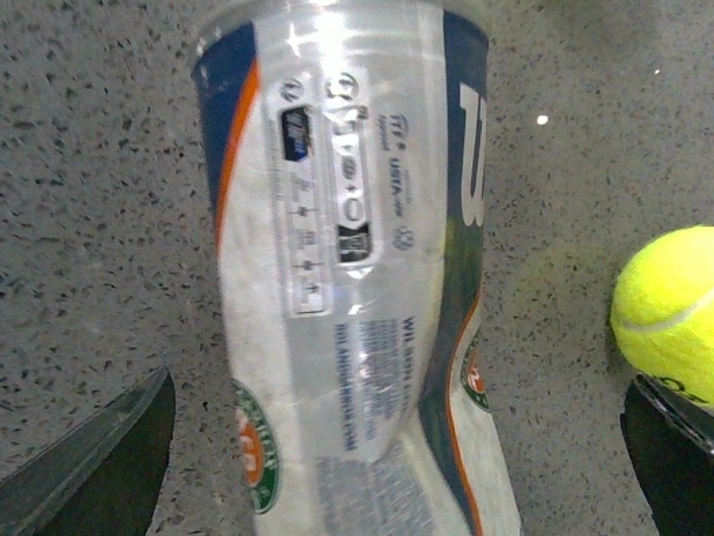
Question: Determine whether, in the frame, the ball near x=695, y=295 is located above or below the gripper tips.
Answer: The ball near x=695, y=295 appears above the gripper tips in the frame.

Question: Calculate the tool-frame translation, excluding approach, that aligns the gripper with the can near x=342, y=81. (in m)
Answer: It's 0.009m to the left and 0.051m up.

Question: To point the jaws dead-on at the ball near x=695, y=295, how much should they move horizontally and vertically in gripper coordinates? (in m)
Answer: It's 0.110m to the right and 0.029m down.

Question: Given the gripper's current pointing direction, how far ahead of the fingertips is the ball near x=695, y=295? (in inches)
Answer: Roughly 3.0in ahead of the tips.

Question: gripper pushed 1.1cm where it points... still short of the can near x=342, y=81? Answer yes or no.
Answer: yes

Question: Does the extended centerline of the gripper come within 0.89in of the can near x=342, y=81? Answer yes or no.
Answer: no

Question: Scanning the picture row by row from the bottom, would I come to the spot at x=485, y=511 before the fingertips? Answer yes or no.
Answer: Yes.

